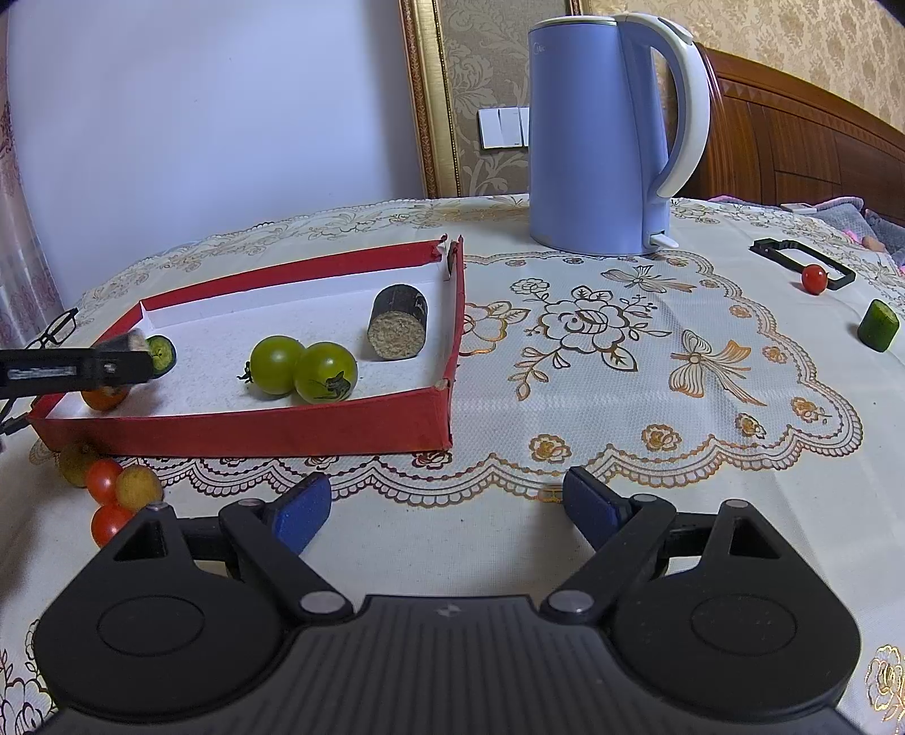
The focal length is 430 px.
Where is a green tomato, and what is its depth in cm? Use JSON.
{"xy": [325, 368], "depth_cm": 20.4}
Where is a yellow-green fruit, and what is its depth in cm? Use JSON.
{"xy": [139, 485], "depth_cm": 16.1}
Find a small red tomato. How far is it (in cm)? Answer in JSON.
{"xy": [108, 519], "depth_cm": 14.2}
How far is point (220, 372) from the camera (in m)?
0.26
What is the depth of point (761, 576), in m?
0.05
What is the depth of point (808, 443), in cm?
14.9
